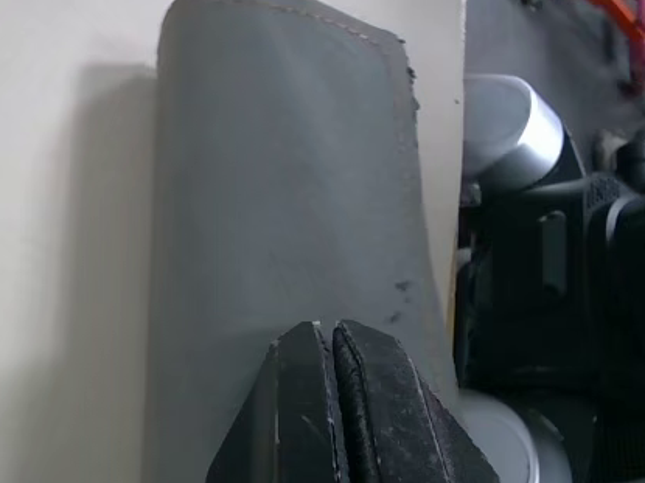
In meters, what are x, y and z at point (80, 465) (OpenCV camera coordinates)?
(-0.044, 0.041, 0.105)

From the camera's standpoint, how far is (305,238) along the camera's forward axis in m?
0.110

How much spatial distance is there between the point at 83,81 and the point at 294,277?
0.073 meters

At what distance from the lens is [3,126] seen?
0.403 feet

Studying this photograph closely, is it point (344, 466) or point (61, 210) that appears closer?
point (344, 466)

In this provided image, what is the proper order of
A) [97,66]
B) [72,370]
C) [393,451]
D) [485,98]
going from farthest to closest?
[485,98] → [97,66] → [72,370] → [393,451]

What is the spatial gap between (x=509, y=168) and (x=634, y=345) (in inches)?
5.39

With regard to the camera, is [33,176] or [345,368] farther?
[33,176]

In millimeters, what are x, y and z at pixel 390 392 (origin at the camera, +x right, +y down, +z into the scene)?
(8, 18, 72)

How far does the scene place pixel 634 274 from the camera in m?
0.295

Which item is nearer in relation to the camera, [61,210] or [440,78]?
[61,210]

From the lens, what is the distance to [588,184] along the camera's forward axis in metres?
0.343

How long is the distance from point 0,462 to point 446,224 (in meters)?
0.133

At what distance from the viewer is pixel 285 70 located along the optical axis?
123 mm

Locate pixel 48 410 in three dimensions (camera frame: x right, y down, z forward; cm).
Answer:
(-5.0, 3.1, 10.6)

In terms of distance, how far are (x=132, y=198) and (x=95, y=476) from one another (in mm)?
60

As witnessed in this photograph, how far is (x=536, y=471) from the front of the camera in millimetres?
301

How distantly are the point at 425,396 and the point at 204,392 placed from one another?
3.8 centimetres

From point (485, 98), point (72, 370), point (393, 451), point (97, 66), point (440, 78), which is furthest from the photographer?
point (485, 98)

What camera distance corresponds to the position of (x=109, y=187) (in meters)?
0.131

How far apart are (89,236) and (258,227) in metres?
0.041

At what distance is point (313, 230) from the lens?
111mm

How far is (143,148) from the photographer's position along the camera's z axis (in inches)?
5.52
